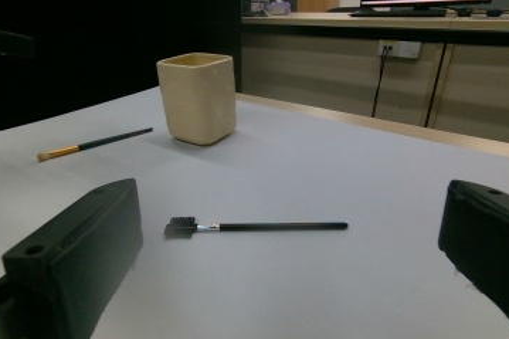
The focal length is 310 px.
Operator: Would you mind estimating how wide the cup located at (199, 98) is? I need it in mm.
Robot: 98 millimetres.
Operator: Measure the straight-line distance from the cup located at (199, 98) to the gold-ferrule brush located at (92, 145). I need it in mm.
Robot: 180 millimetres.
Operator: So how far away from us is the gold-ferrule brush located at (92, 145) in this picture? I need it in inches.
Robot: 17 inches.
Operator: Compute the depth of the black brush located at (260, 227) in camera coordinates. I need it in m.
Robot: 0.28 metres.
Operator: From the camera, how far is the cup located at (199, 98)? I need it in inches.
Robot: 15 inches.
